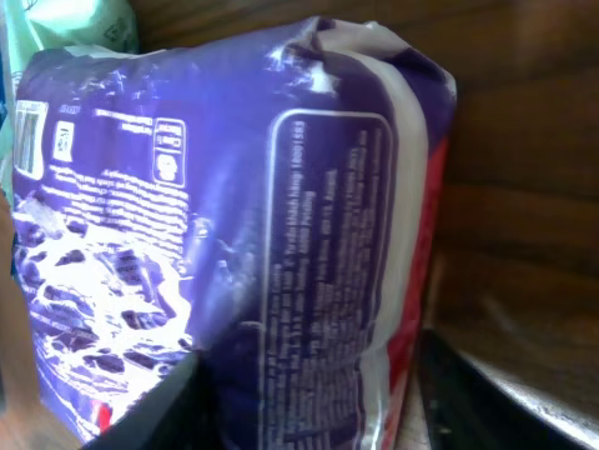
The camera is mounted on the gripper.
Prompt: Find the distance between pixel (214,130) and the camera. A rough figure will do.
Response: Close to 7 centimetres.

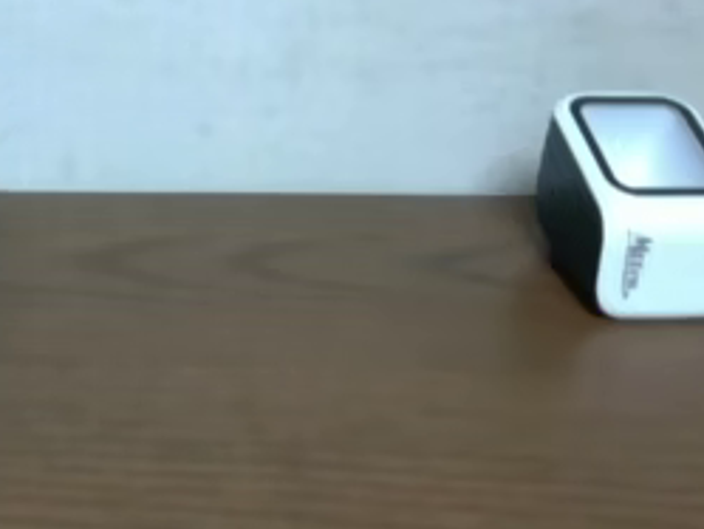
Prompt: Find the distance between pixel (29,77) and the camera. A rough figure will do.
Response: Close to 55 centimetres.

